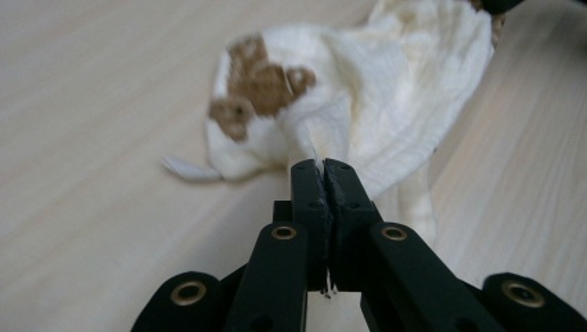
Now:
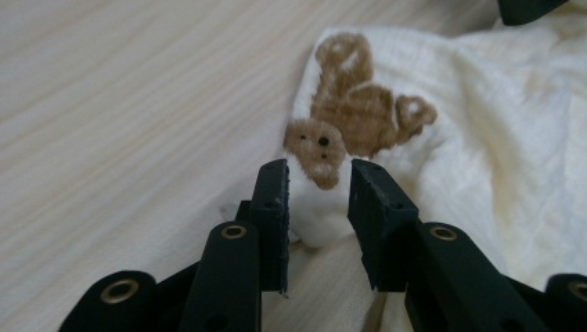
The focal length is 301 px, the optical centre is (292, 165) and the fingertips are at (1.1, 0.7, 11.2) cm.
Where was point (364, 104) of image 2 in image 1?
[266, 79]
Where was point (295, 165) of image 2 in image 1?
[217, 129]
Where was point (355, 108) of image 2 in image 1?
[260, 83]
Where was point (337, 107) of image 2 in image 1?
[246, 84]
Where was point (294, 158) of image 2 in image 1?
[216, 125]
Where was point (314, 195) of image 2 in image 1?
[231, 146]
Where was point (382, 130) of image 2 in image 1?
[282, 96]
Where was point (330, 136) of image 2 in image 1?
[243, 105]
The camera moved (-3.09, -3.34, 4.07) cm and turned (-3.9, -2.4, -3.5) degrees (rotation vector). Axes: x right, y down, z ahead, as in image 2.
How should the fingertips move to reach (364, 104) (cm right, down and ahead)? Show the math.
Match in image 1: (266, 79)
Lens distortion: small
With the camera's turn undone = (266, 79) rotated by (3.9, 2.4, 3.5) degrees = (284, 56)
Shift in x = 284 − 364 = -80 px
Pixels from centre = 284 − 292 = -8 px
Depth = (focal length × move right − pixels from centre × move ahead) / shift = (301 × (-3.09) − (-8) × 4.07) / (-80) = (-930.09 − (-32.56)) / (-80) = -897.53 / (-80) = 11.2 cm
Right of the camera = (x − centre x) × depth / focal length = (364 − 292) × 11.2 / 301 = 2.7 cm
Down from the camera = (y − centre y) × depth / focal length = (104 − 165) × 11.2 / 301 = -2.3 cm
From the fingertips = (right, down, depth) − fingertips = (2.7, -2.3, 11.2) − (1.1, 0.7, 11.2) = (1.6, -3.0, 0.0) cm
Would closing now pinch that exact spot? no
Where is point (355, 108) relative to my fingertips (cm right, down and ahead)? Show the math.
Match in image 1: (260, 83)
Lens distortion: small
With the camera's turn undone = (260, 83) rotated by (3.9, 2.4, 3.5) degrees = (278, 59)
Shift in x = 278 − 355 = -77 px
Pixels from centre = 278 − 292 = -14 px
Depth = (focal length × move right − pixels from centre × move ahead) / shift = (301 × (-3.09) − (-14) × 4.07) / (-77) = (-930.09 − (-56.98)) / (-77) = -873.11 / (-77) = 11.3 cm
Right of the camera = (x − centre x) × depth / focal length = (355 − 292) × 11.3 / 301 = 2.4 cm
Down from the camera = (y − centre y) × depth / focal length = (108 − 165) × 11.3 / 301 = -2.1 cm
From the fingertips = (right, down, depth) − fingertips = (2.4, -2.1, 11.3) − (1.1, 0.7, 11.2) = (1.3, -2.8, 0.1) cm
Would closing now pinch that exact spot? no
